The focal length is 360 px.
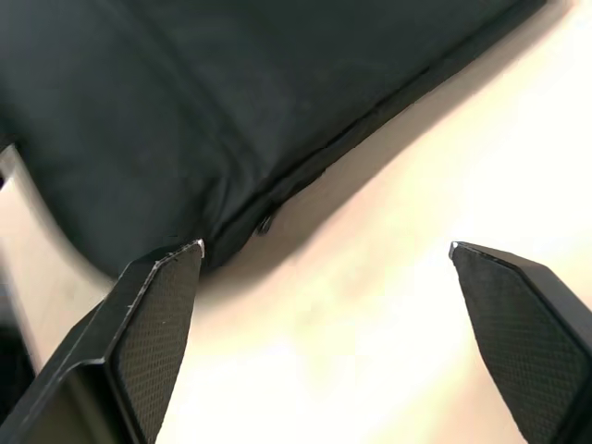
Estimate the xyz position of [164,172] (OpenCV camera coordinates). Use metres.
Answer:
(-0.058, -0.020, 0.158)

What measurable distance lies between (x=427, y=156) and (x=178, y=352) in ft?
0.428

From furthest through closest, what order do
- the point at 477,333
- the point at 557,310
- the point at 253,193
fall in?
1. the point at 253,193
2. the point at 477,333
3. the point at 557,310

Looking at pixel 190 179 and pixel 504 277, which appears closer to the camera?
pixel 504 277

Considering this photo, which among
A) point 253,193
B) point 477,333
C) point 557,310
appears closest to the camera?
point 557,310

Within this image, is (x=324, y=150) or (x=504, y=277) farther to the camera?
(x=324, y=150)

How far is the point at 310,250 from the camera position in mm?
165

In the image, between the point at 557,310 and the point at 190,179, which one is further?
the point at 190,179

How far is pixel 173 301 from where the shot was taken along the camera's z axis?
78 mm

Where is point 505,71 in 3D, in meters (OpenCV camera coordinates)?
(0.097, -0.068, 0.168)

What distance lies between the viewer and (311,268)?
6.39 inches

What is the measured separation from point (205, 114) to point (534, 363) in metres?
0.144

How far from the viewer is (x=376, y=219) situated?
160 mm

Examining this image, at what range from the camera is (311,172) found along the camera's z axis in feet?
0.505

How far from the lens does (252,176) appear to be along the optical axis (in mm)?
148

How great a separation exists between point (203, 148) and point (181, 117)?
0.78 inches

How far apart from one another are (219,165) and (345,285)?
74 millimetres

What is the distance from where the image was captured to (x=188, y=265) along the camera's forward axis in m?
0.091

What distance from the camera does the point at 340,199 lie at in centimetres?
16.7

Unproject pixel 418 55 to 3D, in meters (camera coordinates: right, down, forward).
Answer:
(0.049, -0.066, 0.146)

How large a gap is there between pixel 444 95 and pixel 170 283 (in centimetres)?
15.2

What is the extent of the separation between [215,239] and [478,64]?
14.7 cm

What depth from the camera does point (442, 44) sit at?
147 mm
